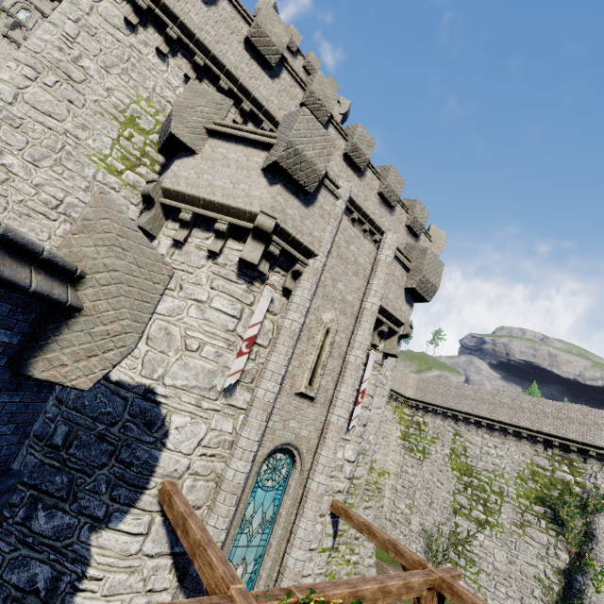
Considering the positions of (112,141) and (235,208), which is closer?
(235,208)

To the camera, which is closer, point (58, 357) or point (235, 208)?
point (58, 357)

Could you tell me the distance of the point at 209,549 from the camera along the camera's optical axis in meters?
4.76

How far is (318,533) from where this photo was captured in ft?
31.1

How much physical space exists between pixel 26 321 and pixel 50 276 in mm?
526

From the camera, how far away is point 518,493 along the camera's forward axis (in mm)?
23422

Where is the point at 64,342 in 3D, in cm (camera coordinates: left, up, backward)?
(271, -46, -345)

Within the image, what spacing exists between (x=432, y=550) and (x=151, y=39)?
121 ft

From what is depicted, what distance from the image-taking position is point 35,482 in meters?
6.51

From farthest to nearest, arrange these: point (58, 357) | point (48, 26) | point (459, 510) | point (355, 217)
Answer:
1. point (459, 510)
2. point (355, 217)
3. point (48, 26)
4. point (58, 357)

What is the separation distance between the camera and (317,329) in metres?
9.43

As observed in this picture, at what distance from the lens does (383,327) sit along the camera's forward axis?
11148 millimetres

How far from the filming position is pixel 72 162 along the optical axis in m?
8.41

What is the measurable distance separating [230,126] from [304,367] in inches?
290

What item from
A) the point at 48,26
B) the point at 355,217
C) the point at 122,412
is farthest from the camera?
the point at 355,217

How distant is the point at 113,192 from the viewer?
903 centimetres

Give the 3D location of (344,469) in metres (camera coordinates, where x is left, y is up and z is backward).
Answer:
(-1.46, -5.70, -10.28)

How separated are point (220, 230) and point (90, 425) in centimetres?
547

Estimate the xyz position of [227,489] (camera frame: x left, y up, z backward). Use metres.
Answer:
(1.74, -4.39, -7.08)

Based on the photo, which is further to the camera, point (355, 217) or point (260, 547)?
point (355, 217)

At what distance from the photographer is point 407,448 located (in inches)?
1214

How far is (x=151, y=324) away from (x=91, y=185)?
15.3 feet

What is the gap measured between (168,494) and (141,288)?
481 cm
